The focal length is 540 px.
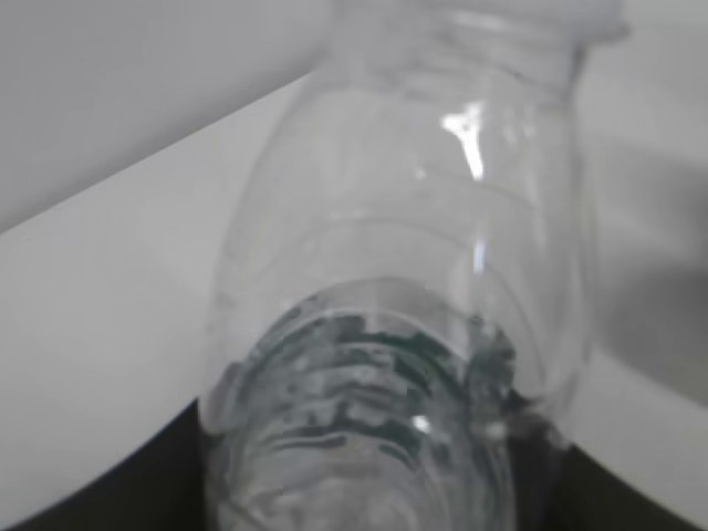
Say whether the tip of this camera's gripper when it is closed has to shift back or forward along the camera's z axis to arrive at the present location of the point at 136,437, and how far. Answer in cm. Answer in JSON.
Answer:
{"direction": "forward", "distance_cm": 10.4}

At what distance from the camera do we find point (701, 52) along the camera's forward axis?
40.8 cm

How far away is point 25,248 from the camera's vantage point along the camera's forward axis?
0.322 meters

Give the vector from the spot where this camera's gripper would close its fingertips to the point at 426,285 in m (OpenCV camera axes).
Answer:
(0.033, -0.013, 0.142)

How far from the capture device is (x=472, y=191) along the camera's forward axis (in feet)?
1.034

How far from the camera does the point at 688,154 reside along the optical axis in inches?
12.68

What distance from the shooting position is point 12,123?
31.7cm

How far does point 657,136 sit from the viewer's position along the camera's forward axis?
13.31 inches

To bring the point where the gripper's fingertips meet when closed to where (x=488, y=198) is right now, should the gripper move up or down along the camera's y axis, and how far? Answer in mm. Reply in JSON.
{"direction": "up", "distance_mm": 59}

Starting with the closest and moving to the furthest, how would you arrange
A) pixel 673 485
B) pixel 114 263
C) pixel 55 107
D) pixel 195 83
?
1. pixel 673 485
2. pixel 114 263
3. pixel 55 107
4. pixel 195 83

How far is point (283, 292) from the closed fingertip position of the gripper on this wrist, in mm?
142

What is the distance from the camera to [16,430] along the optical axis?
0.764ft

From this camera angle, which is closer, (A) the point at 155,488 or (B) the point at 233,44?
(A) the point at 155,488

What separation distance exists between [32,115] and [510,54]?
0.330 meters

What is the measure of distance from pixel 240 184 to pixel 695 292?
255 millimetres

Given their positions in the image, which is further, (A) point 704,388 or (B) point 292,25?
(B) point 292,25

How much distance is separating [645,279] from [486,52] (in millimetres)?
234

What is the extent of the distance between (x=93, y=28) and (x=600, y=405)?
33.6cm

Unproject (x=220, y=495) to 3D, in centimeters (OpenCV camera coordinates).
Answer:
(-2.3, 4.2, 9.3)

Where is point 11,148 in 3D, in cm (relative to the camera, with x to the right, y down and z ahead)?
(-20.1, -5.8, 32.3)

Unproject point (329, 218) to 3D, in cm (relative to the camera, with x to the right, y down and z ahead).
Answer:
(-1.4, -1.6, 30.3)

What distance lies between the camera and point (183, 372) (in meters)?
0.246

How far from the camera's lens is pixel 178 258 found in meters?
0.302

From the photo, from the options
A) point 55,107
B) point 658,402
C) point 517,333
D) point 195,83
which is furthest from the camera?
point 195,83

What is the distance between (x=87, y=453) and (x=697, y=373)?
0.247 meters

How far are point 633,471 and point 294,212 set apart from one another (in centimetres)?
20.2
